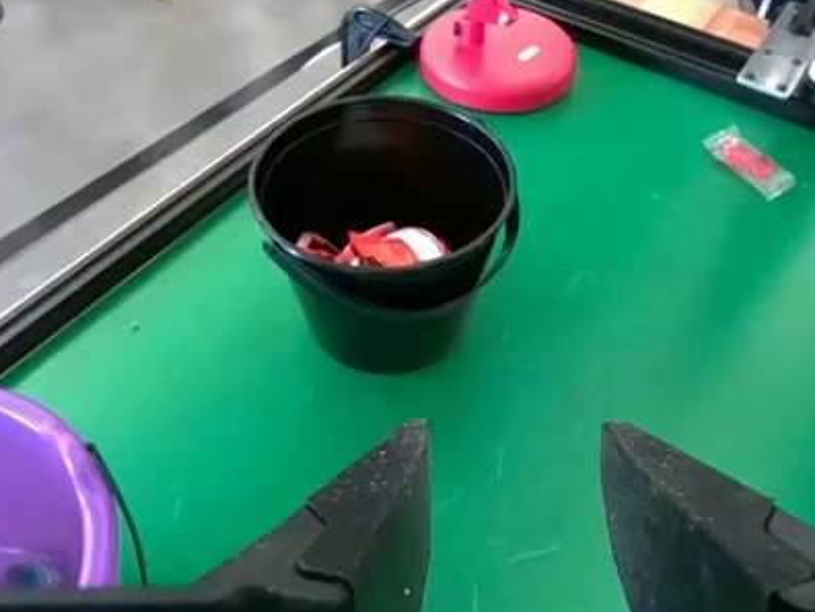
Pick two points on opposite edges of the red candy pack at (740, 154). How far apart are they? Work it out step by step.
Actual span ≈ 8.0 cm
Edge pixels: (715, 134), (784, 190)
Span in the image = √((784 - 715)² + (190 - 134)²) = 89 px
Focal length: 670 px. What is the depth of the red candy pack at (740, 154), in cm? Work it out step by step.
Distance from the camera = focal length · actual span / span in the image = 670 · 8.0 / 89 = 60.2 cm
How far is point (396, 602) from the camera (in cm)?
7.5
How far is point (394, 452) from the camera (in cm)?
9.1
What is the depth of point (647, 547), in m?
0.087
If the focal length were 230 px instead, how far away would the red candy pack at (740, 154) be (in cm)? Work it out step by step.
Distance from the camera = focal length · actual span / span in the image = 230 · 8.0 / 89 = 20.7 cm
